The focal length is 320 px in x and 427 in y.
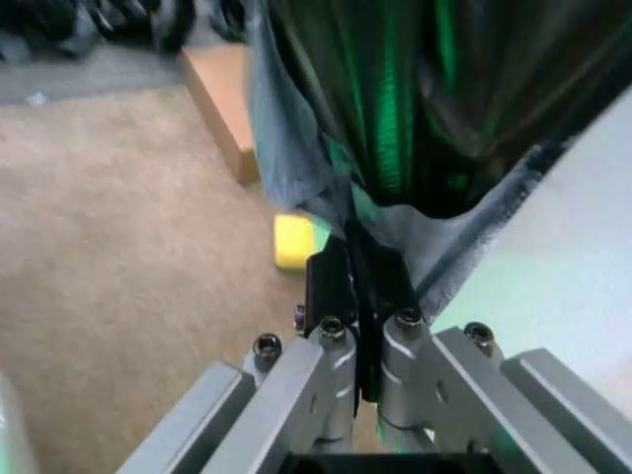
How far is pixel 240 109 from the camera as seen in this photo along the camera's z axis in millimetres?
598

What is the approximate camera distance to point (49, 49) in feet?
2.043
